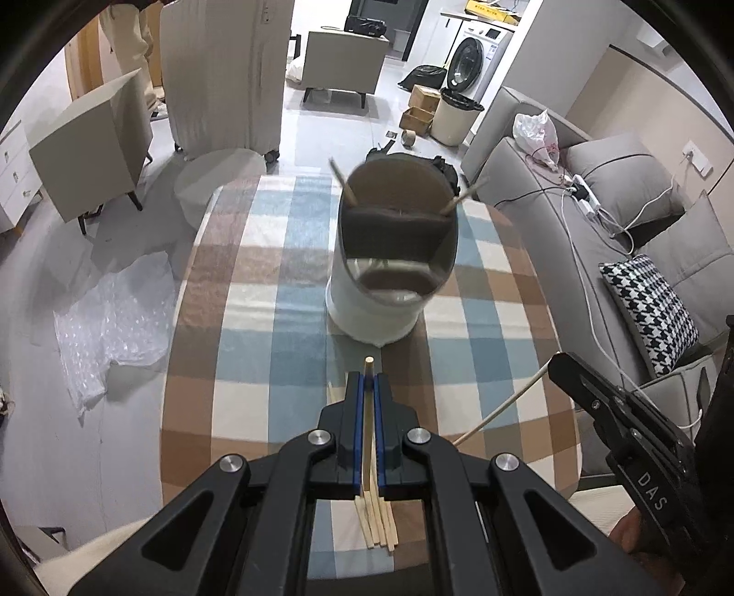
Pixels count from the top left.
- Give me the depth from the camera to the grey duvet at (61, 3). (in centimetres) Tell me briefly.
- I can't spot any grey duvet.
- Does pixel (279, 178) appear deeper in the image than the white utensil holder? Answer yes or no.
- Yes
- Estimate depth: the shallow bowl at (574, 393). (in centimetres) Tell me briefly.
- No shallow bowl in view, so I can't say.
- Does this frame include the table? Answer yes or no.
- Yes
